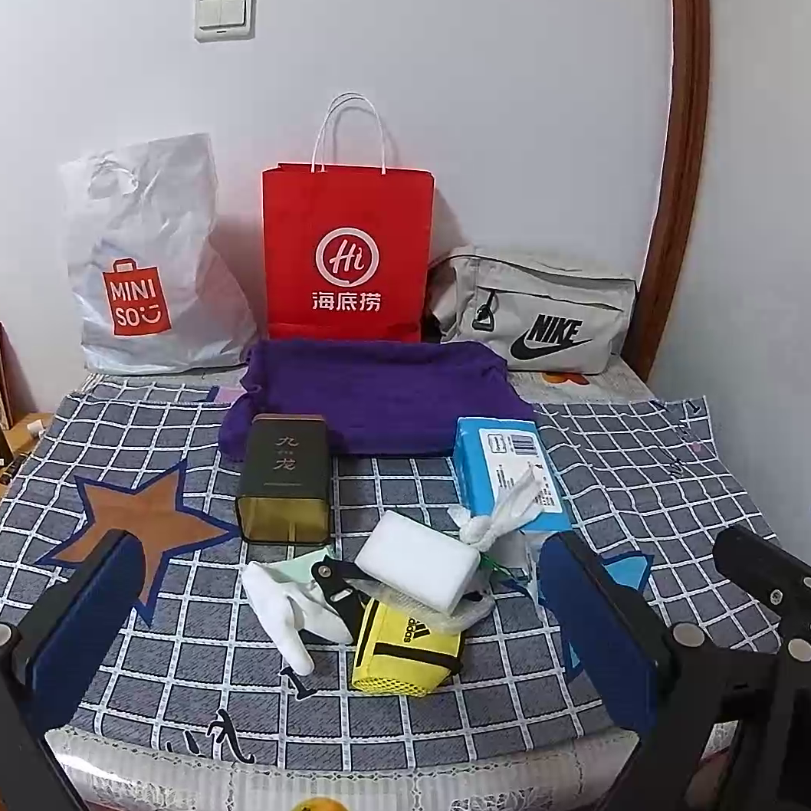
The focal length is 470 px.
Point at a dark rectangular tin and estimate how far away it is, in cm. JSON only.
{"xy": [284, 481], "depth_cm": 39.3}
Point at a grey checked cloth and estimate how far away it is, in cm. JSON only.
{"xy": [167, 650], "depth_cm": 31.0}
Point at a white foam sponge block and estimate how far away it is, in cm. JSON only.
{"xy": [418, 562], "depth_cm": 32.1}
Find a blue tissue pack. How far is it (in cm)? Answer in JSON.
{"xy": [510, 474], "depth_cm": 41.9}
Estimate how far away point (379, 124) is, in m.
0.628
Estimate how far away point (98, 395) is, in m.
0.578
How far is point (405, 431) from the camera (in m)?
0.508
